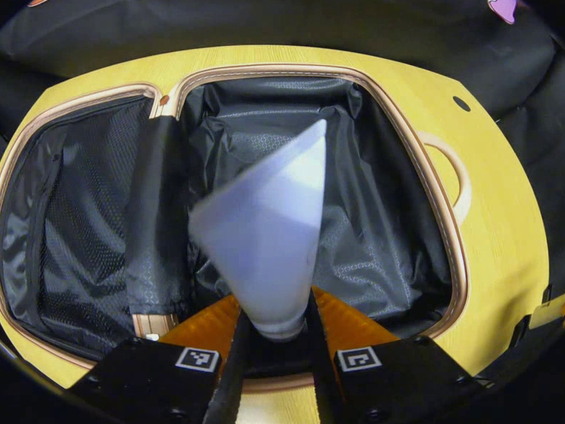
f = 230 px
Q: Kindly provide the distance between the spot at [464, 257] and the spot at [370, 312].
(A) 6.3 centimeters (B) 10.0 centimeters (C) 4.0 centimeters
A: (B)
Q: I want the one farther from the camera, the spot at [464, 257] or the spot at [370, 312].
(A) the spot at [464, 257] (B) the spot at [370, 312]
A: (B)
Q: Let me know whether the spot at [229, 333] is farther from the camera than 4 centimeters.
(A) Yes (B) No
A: (A)
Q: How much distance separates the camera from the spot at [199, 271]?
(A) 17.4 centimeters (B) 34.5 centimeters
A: (A)
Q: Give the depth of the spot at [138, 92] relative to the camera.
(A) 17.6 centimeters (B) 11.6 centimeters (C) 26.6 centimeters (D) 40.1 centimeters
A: (A)
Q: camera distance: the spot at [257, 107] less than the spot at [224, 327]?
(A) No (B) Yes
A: (A)
